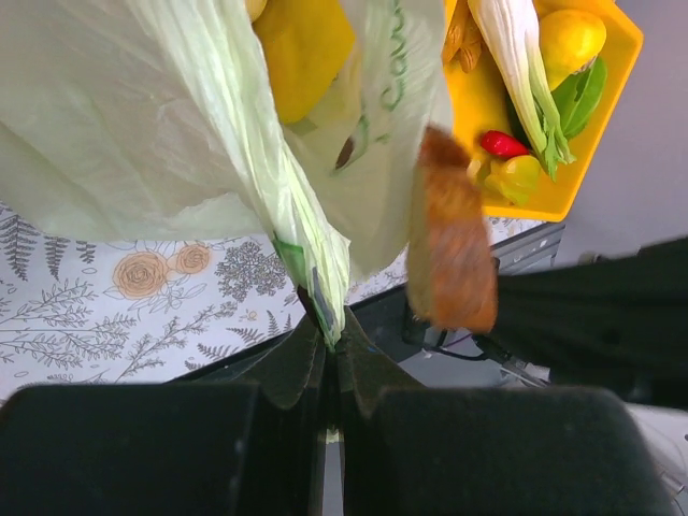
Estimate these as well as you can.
Query: Tell me which of the point at 331,301 and the point at 486,52 is more distant from the lens.
Options: the point at 486,52 | the point at 331,301
Result: the point at 486,52
Query: When you look at this photo, can you tell me which of the two, the point at 507,98 or the point at 223,307, is positioned farther away from the camera that took it?
Options: the point at 507,98 | the point at 223,307
Result: the point at 507,98
Query: From the camera, how far is the point at 522,338?
Options: 207 mm | 96 mm
Result: 207 mm
